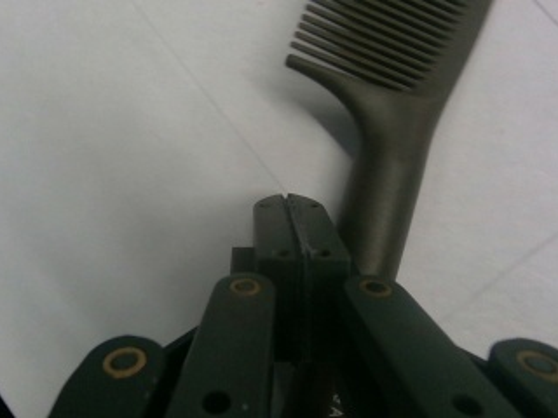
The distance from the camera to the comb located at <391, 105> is 104 mm.
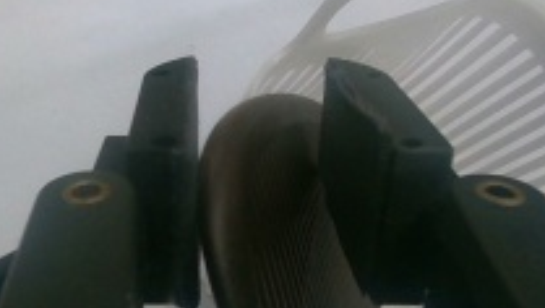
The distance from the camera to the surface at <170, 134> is 88 mm.
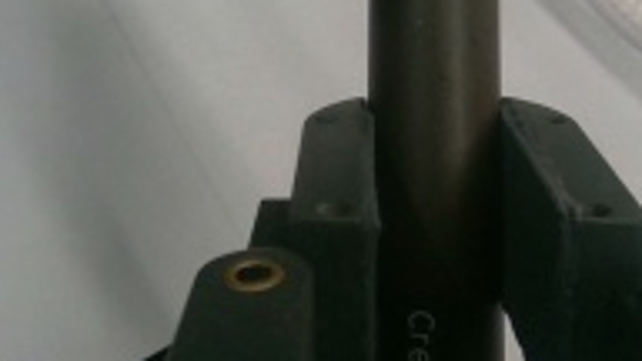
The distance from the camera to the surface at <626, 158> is 260 mm.
